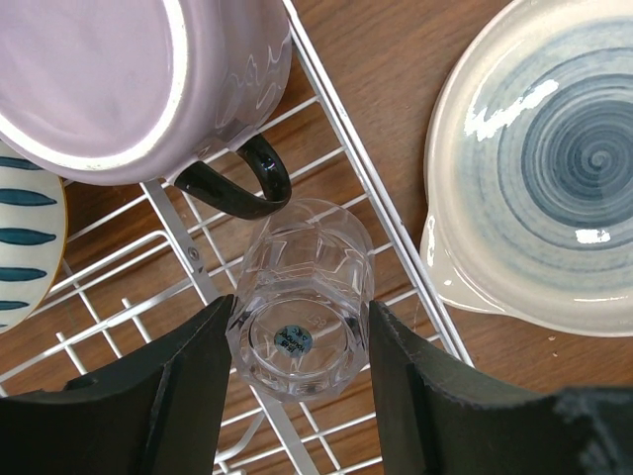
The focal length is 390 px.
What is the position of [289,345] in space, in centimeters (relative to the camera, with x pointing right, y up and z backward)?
(-1.1, -3.5, -12.8)

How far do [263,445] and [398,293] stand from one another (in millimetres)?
142

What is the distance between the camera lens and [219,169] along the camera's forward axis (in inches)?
9.32

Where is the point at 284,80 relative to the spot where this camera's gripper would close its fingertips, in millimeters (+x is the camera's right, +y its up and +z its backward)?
(-9, 94, -18)

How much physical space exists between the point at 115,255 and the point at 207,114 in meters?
0.168

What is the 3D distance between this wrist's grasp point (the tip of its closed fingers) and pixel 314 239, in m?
0.025

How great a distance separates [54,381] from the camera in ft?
0.918

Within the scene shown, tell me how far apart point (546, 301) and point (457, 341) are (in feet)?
0.219

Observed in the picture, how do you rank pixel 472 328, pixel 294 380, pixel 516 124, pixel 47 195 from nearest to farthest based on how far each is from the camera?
pixel 294 380, pixel 47 195, pixel 516 124, pixel 472 328

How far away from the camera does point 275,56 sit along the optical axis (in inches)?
5.68

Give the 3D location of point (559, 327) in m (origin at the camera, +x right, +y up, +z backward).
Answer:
(0.128, -0.047, -0.206)

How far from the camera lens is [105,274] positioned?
0.849 ft

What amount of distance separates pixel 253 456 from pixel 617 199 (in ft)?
0.904

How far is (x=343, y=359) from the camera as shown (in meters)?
0.129

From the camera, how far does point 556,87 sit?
20.0cm

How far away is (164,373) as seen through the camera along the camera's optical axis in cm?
7.9

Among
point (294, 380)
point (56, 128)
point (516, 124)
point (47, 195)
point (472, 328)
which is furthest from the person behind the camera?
point (472, 328)

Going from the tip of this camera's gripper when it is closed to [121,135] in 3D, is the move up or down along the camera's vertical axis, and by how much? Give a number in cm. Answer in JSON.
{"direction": "up", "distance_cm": 5.4}

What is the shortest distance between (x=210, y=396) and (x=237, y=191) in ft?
0.222

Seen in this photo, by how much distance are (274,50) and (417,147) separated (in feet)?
0.360

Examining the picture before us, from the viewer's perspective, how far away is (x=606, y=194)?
206mm

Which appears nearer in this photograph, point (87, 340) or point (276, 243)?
point (276, 243)

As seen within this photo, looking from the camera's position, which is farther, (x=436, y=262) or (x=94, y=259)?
(x=94, y=259)

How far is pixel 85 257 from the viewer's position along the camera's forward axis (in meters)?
0.254

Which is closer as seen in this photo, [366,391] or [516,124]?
[516,124]

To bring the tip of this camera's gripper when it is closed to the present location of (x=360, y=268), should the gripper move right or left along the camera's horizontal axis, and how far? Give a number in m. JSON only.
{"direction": "right", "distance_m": 0.022}

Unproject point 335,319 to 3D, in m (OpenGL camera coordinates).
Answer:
(0.004, -0.025, -0.125)
